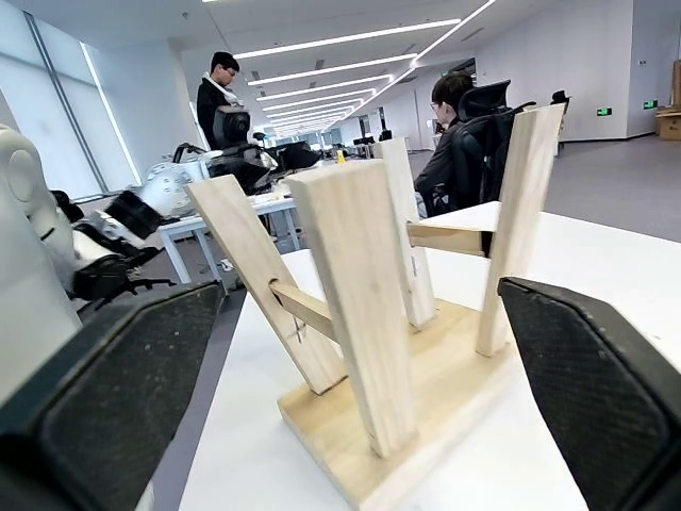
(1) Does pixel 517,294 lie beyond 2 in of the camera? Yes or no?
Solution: Yes
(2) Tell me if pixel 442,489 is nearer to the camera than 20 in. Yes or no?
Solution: Yes
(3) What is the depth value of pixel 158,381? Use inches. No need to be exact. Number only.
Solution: 3
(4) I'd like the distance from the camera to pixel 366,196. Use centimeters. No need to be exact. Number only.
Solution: 15
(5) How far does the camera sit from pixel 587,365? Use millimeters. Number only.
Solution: 63
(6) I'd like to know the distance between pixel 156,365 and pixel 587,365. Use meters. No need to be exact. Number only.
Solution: 0.09
